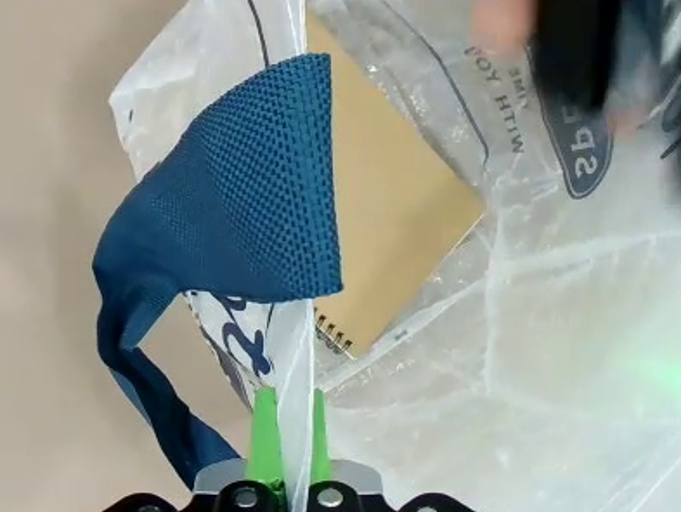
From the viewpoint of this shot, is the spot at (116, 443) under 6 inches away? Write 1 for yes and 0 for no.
0
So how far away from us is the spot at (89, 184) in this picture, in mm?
The spot at (89, 184) sits about 364 millimetres away.
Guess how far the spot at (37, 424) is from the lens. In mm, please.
Maybe 357 millimetres.
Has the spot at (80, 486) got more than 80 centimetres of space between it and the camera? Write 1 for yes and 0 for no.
0
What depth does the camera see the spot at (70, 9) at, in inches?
13.8 inches.
